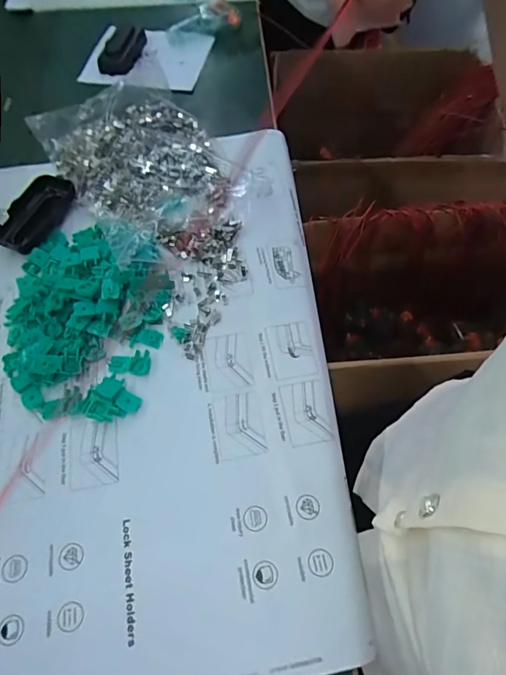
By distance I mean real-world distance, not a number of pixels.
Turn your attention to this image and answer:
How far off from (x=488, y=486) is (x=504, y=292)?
2.164 ft

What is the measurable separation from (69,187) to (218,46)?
0.369 m

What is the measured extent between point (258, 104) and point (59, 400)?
1.573ft

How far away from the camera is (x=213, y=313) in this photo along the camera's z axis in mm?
455

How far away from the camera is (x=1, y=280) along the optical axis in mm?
480

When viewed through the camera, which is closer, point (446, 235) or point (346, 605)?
point (346, 605)

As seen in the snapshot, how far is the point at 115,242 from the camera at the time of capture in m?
0.469

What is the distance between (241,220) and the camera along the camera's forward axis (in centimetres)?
50.5

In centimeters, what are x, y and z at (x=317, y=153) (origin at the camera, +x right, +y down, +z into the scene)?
(16.4, -46.5, 108.5)

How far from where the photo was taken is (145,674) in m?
0.313

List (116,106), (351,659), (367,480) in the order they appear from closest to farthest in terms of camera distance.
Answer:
(351,659) < (367,480) < (116,106)

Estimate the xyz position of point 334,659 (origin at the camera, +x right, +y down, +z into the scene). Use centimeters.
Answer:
(6.0, 23.6, 31.3)

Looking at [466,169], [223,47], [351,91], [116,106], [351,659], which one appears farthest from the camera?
[351,91]

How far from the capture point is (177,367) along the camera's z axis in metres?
0.428

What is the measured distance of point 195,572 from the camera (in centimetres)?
34.6

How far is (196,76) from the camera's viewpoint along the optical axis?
0.645 m

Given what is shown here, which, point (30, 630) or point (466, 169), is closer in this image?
point (30, 630)

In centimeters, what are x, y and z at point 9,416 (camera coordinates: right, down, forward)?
(-23.3, 7.5, 41.0)

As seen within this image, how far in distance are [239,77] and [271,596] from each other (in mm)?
660

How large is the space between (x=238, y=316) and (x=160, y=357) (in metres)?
0.091

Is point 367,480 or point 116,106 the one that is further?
point 116,106

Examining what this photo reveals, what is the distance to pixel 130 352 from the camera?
1.430 ft

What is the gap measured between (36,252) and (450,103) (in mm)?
856
